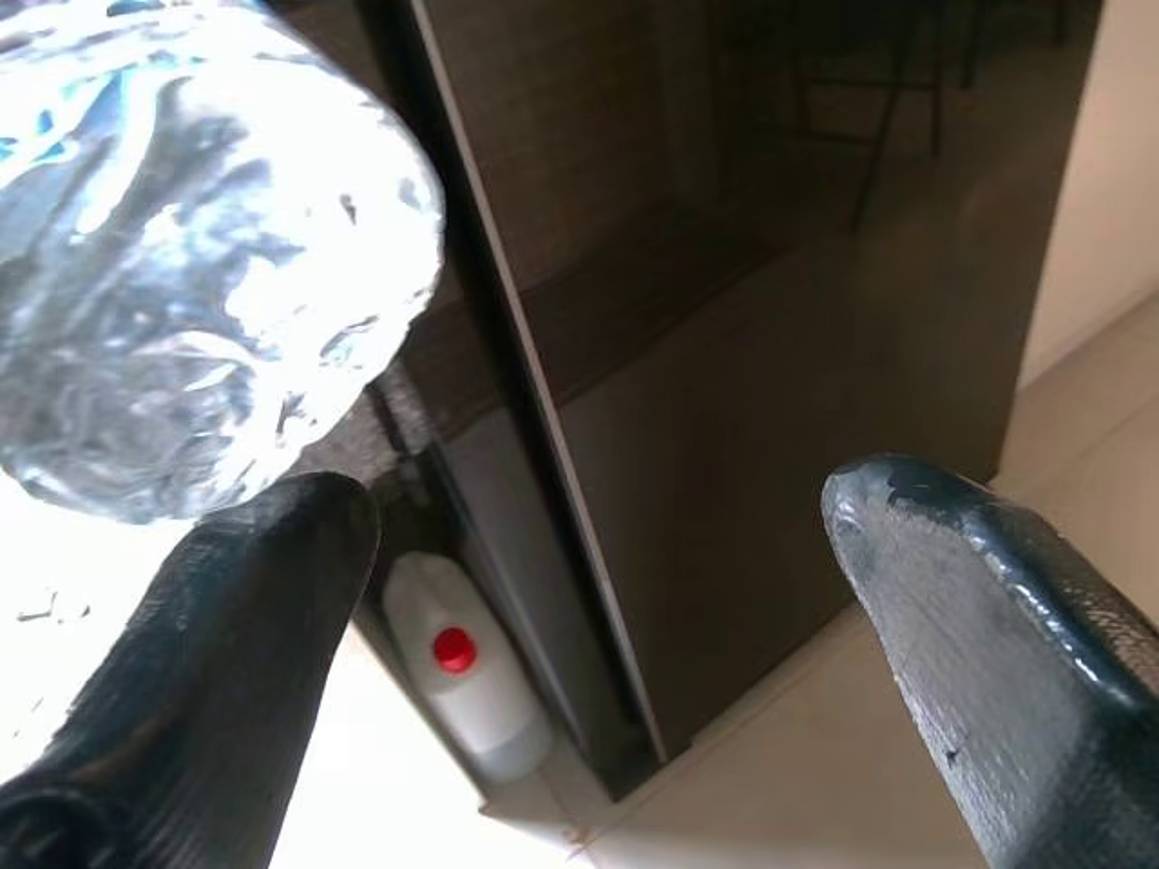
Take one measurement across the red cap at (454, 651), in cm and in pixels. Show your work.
Real size ≈ 4.3 cm
Endpoints: (438, 635), (470, 667)
Size in pixels = sqrt((470 - 438)^2 + (667 - 635)^2) = 45 px
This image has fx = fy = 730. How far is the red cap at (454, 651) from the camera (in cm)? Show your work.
Distance from the camera = focal length * real size / size in pixels = 730 * 4.3 / 45 = 69.8 cm
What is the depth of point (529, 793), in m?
0.838
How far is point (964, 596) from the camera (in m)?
0.072
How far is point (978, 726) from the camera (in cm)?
7.2
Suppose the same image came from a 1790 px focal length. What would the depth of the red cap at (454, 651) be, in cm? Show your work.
Distance from the camera = focal length * real size / size in pixels = 1790 * 4.3 / 45 = 171.0 cm
